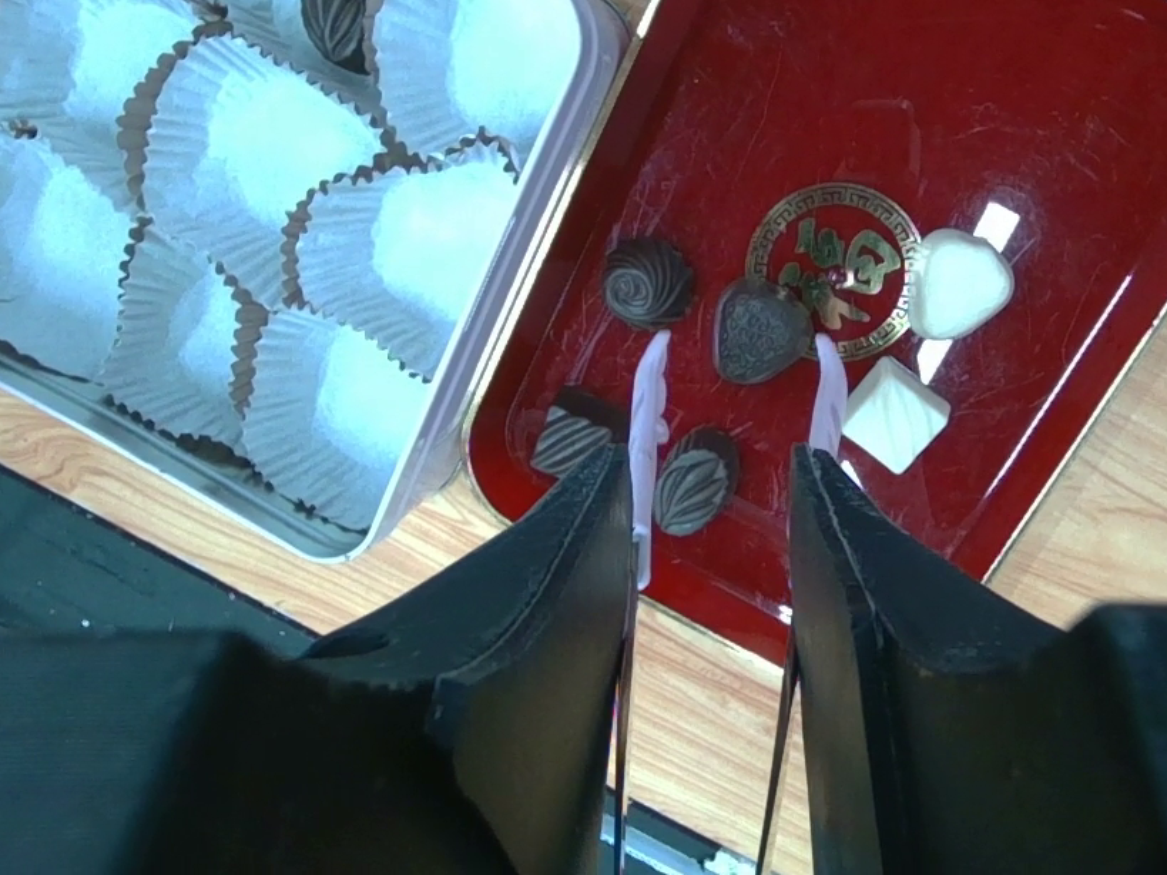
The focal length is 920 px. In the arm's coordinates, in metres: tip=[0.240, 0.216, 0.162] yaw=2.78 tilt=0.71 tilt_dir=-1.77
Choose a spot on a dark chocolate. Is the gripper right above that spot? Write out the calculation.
Dark chocolate: at (644, 264)
Going straight down, the gripper lands at: (770, 335)
Offset right in the image ≈ -0.037 m
Offset up in the image ≈ 0.022 m
Image right, in the arm's axes = (cos(yaw), sin(yaw)) = (cos(2.78), sin(2.78)) = (-0.935, 0.354)
Image up, in the arm's axes = (-sin(yaw), cos(yaw)) = (-0.354, -0.935)
Move = offset right * image right + offset up * image up = -0.037 * (-0.935, 0.354) + 0.022 * (-0.354, -0.935) = (0.027, -0.034) m
Target = tip + move = (0.240, 0.216) + (0.027, -0.034) = (0.267, 0.182) m
Length of the move = sqrt(0.027^2 + (-0.034)^2) = 0.043 m
Lined up (within 0.02 m)? 0.043 >= 0.02, so no
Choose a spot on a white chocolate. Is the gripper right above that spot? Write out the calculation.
White chocolate: at (898, 413)
Going straight down, the gripper lands at: (770, 335)
Offset right in the image ≈ 0.039 m
Offset up in the image ≈ -0.023 m
Image right, in the arm's axes = (cos(yaw), sin(yaw)) = (cos(2.78), sin(2.78)) = (-0.935, 0.354)
Image up, in the arm's axes = (-sin(yaw), cos(yaw)) = (-0.354, -0.935)
Move = offset right * image right + offset up * image up = 0.039 * (-0.935, 0.354) + (-0.023) * (-0.354, -0.935) = (-0.028, 0.035) m
Target = tip + move = (0.240, 0.216) + (-0.028, 0.035) = (0.212, 0.251) m
Length of the move = sqrt((-0.028)^2 + 0.035^2) = 0.045 m
Lined up (within 0.02 m)? 0.045 >= 0.02, so no
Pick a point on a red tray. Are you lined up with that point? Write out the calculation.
Red tray: at (929, 39)
Going straight down, the gripper lands at: (770, 335)
Offset right in the image ≈ 0.046 m
Offset up in the image ≈ 0.086 m
Image right, in the arm's axes = (cos(yaw), sin(yaw)) = (cos(2.78), sin(2.78)) = (-0.935, 0.354)
Image up, in the arm's axes = (-sin(yaw), cos(yaw)) = (-0.354, -0.935)
Move = offset right * image right + offset up * image up = 0.046 * (-0.935, 0.354) + 0.086 * (-0.354, -0.935) = (-0.073, -0.064) m
Target = tip + move = (0.240, 0.216) + (-0.073, -0.064) = (0.167, 0.152) m
Length of the move = sqrt((-0.073)^2 + (-0.064)^2) = 0.097 m
Lined up (within 0.02 m)? 0.097 >= 0.02, so no
